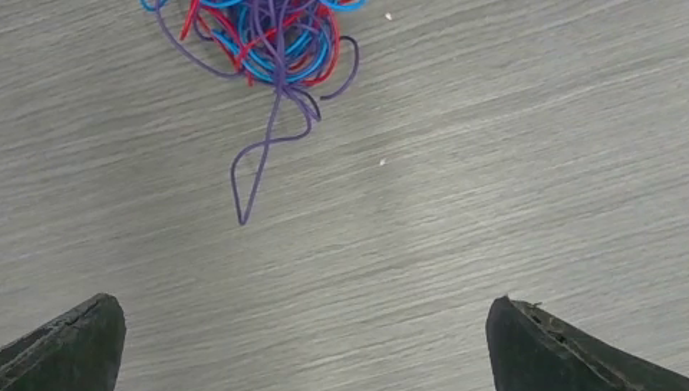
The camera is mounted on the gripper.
**Please tell me the depth of the spot at column 183, row 109 as seen from the camera. Report lengths in centimeters.**
About 32.8 cm.

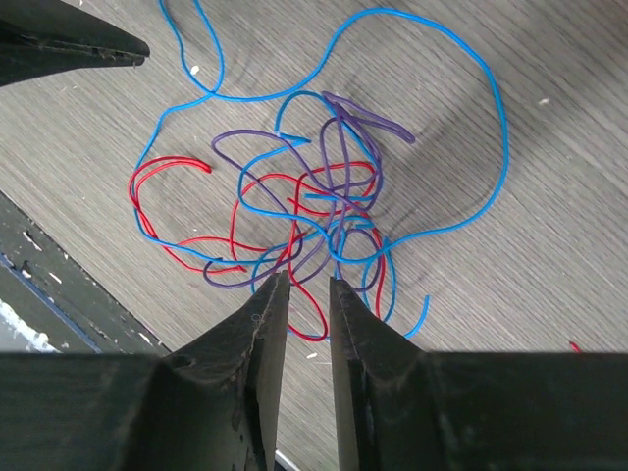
**Please tell me the depth of the spot at column 360, row 428 as seen from the camera. Report lengths in centimeters.**
About 6.7 cm.

